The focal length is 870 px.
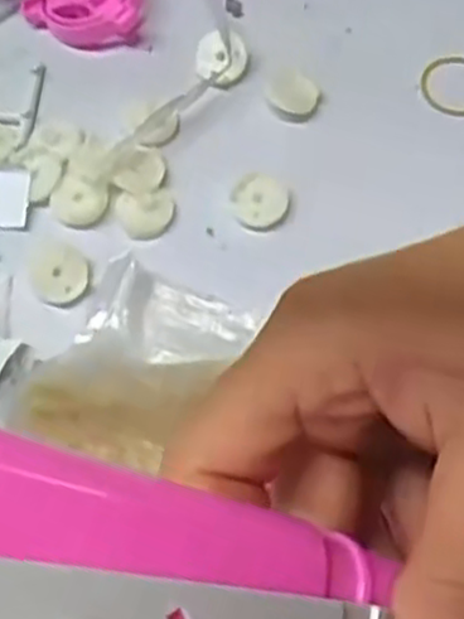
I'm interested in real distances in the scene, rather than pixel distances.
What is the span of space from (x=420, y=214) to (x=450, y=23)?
96 mm

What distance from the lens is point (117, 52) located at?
15.20 inches

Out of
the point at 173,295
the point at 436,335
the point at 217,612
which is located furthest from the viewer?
the point at 173,295

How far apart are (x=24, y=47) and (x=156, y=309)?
144 millimetres

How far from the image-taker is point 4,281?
0.345 meters

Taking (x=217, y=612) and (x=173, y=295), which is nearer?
(x=217, y=612)

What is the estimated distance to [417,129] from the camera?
372mm

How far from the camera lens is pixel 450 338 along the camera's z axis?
0.176 meters

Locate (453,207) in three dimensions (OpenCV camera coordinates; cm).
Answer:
(8.9, -4.2, 35.5)

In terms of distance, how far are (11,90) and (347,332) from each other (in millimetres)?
251

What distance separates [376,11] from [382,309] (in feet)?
0.826

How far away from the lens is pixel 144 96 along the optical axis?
14.97 inches

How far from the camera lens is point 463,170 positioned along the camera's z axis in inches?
14.10

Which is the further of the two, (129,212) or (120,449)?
(129,212)

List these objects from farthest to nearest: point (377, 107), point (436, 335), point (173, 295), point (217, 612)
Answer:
1. point (377, 107)
2. point (173, 295)
3. point (436, 335)
4. point (217, 612)

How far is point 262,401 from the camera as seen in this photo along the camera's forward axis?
0.596 ft

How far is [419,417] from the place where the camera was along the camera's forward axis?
0.614ft

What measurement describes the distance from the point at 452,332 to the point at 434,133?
0.214m

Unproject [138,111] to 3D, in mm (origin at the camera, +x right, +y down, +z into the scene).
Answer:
(-41, -86, 375)

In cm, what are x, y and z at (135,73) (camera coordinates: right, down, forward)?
(-4.3, -10.6, 38.4)

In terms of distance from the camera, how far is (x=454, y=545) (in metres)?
0.176

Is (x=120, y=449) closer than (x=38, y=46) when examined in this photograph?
Yes

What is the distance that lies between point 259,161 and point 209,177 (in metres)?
0.021
